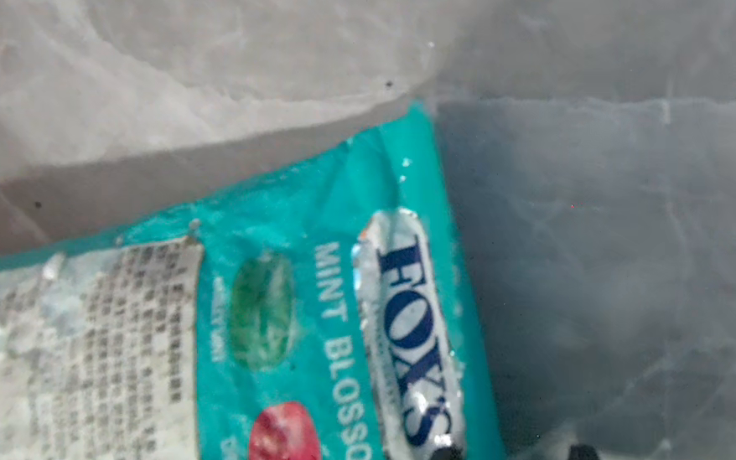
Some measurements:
range to the surface at (686, 72): 0.08 m.
range to the surface at (574, 246): 0.10 m.
range to the surface at (516, 28): 0.09 m.
range to the surface at (632, 155): 0.09 m.
range to the surface at (332, 252): 0.10 m.
